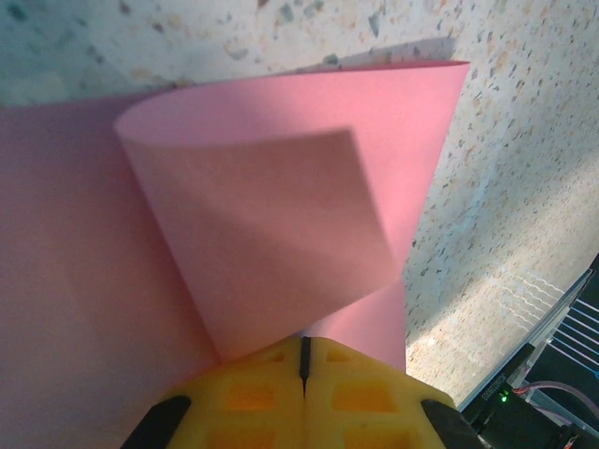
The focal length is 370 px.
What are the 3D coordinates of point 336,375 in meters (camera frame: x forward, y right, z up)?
(0.070, 0.007, -0.029)

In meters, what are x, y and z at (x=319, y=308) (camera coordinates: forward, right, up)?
(0.088, 0.005, -0.020)

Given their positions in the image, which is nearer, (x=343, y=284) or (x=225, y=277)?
(x=225, y=277)

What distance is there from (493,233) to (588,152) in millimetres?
94

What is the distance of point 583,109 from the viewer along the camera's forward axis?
0.153 meters

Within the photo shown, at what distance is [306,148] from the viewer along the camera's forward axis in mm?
61

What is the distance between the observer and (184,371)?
7.2 centimetres

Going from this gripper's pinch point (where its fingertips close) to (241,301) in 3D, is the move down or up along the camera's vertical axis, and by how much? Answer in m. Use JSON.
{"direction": "up", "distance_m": 0.019}

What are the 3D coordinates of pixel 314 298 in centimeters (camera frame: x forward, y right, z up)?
(8.5, 0.4, -1.7)

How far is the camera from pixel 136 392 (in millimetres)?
66

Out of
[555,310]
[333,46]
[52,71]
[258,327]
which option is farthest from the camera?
[555,310]

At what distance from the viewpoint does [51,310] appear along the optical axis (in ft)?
0.159

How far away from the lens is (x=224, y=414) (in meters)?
0.058

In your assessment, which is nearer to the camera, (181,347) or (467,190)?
(181,347)

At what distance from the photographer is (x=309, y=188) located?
0.218 ft

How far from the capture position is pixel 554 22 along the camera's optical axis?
0.099 meters

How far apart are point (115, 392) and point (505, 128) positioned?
0.402 feet

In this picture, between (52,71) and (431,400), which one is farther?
(431,400)

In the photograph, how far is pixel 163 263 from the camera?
57 mm

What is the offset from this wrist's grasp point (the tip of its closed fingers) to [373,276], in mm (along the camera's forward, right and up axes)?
(5, 19, 20)

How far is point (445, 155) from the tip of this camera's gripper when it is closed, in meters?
0.065

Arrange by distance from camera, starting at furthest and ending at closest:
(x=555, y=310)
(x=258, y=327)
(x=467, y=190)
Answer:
(x=555, y=310), (x=467, y=190), (x=258, y=327)

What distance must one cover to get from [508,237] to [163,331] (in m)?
0.165

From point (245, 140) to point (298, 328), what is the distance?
5.0 centimetres

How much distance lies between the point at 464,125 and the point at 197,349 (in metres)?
0.084

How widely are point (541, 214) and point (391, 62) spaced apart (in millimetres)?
170

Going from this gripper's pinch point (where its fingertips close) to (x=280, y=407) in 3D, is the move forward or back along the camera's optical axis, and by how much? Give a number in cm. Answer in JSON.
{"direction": "back", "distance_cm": 3.3}
